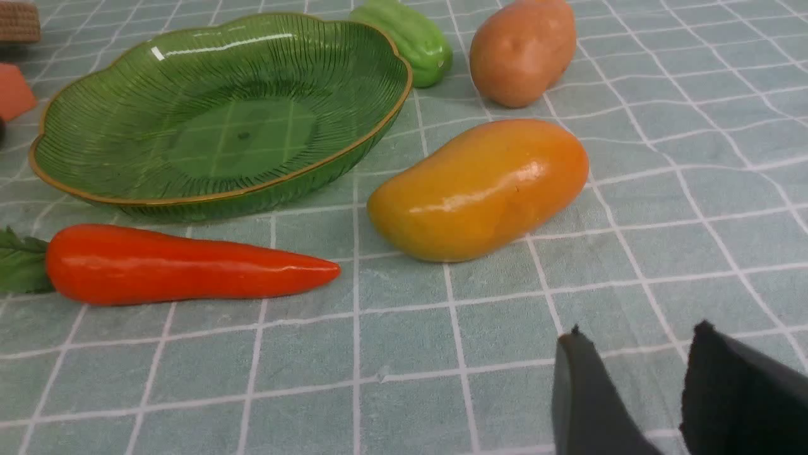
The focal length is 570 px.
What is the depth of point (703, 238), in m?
0.306
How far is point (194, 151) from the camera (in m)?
0.409
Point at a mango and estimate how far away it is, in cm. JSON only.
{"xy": [500, 177], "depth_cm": 28.3}
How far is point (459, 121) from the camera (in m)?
0.408
